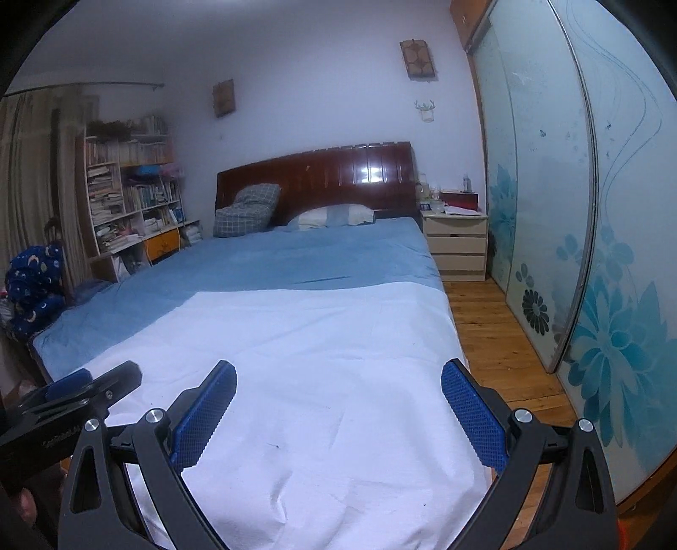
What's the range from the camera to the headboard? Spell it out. one hundred ninety-seven centimetres
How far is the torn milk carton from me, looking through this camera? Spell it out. not in view
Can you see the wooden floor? yes
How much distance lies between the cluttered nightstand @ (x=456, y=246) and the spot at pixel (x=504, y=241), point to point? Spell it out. thirty-seven centimetres
